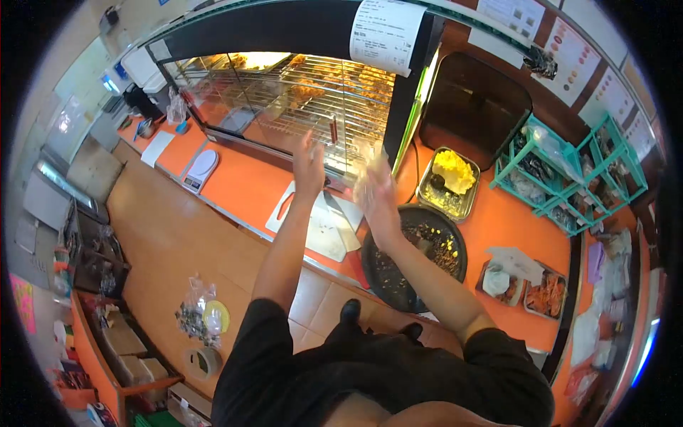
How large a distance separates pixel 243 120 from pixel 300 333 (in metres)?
1.354

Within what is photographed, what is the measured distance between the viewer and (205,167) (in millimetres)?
825

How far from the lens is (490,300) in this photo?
0.584m

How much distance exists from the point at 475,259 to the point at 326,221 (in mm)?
551

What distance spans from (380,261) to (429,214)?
9.20 inches

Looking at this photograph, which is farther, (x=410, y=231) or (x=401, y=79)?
(x=410, y=231)

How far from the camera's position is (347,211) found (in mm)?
751

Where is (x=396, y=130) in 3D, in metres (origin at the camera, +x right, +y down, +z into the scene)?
(0.107, -0.166, 0.378)

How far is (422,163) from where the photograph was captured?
2.677 feet

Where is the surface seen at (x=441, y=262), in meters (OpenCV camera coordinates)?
(0.332, 0.143, 0.642)

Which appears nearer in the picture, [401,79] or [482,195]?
[401,79]

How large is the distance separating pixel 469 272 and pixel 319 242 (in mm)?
542

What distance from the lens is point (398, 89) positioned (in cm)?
29.2

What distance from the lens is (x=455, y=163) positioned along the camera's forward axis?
737mm

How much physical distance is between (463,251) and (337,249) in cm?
42.0

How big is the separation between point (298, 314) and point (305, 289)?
0.202 m

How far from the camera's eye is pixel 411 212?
2.292 ft

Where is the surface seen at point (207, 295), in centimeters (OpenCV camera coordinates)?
(-101.4, 59.1, 139.0)

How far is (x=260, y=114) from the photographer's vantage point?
881 mm

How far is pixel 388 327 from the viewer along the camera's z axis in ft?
4.128
